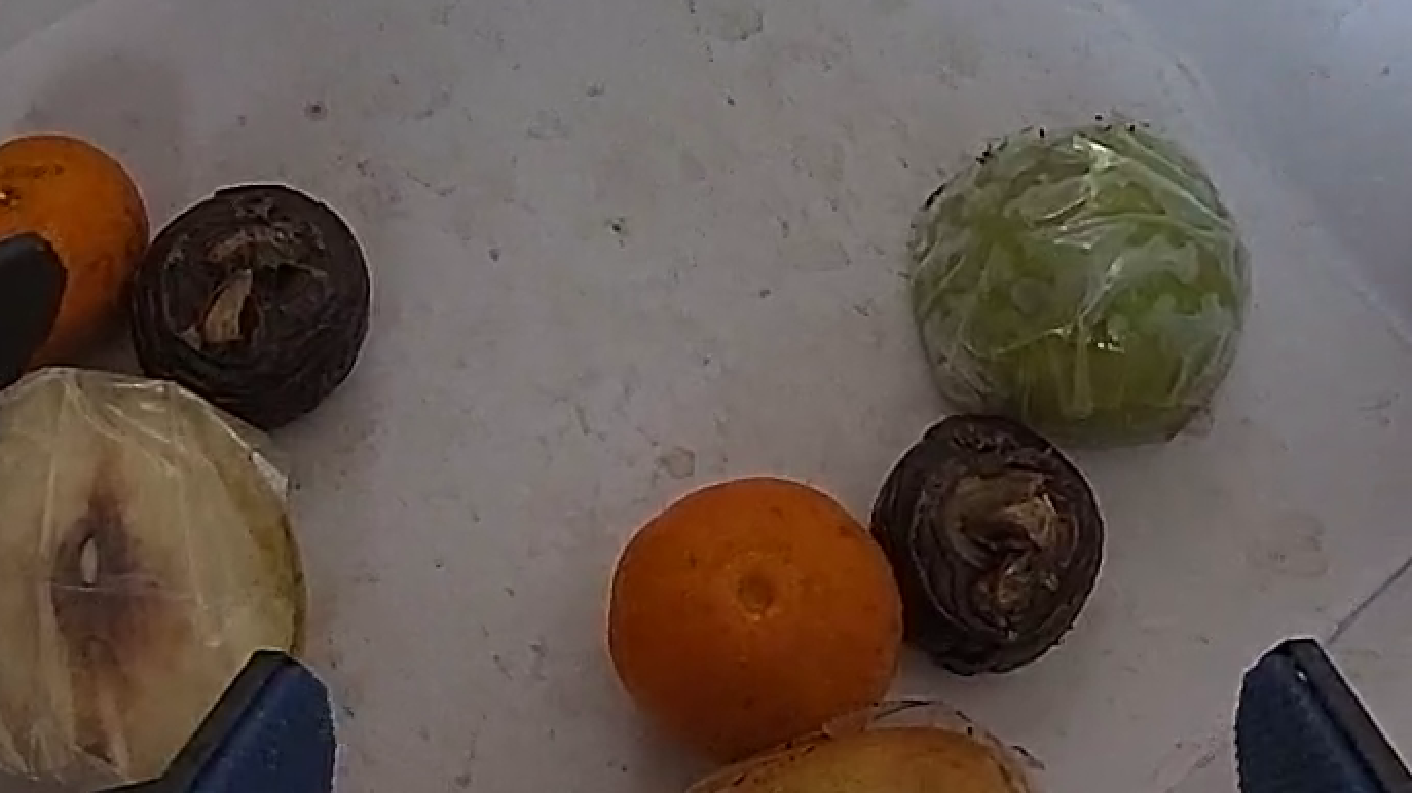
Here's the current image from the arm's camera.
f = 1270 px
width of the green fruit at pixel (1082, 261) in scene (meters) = 0.06
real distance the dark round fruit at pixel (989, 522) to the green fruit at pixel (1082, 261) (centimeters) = 4
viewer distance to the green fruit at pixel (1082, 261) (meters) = 0.19
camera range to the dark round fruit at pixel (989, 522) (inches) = 7
